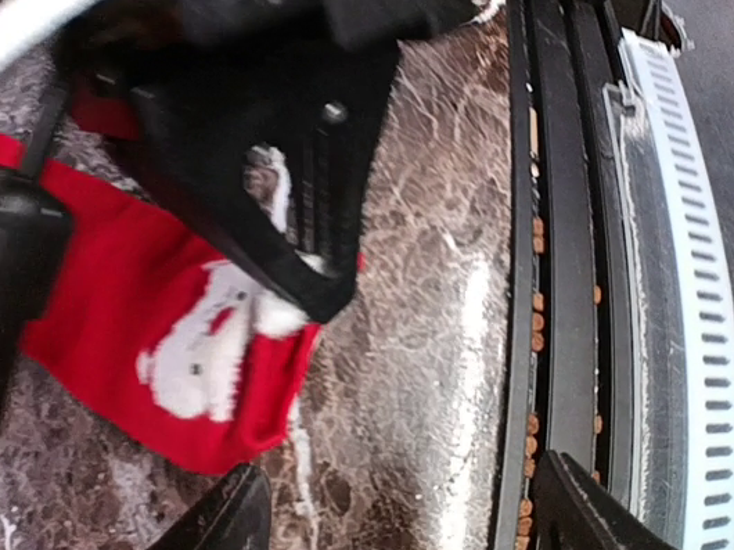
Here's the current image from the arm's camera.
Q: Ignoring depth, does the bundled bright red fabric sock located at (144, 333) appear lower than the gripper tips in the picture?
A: no
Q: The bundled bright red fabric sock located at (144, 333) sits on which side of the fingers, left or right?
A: left
